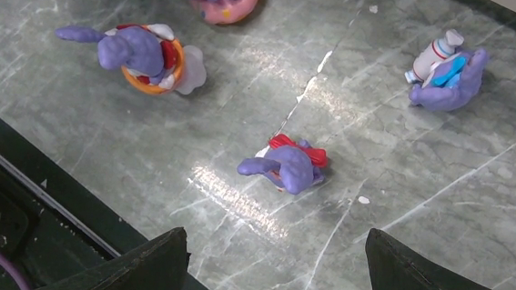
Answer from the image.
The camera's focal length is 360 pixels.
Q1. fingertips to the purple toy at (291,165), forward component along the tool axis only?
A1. 5.9 cm

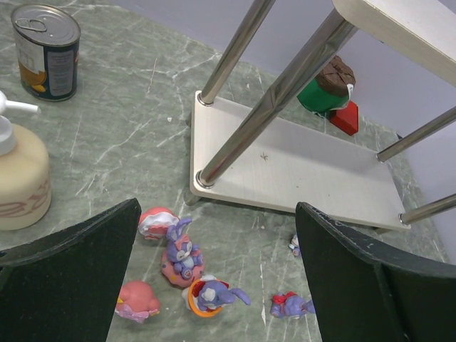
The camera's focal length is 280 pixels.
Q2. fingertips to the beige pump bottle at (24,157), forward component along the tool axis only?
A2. 8.7 cm

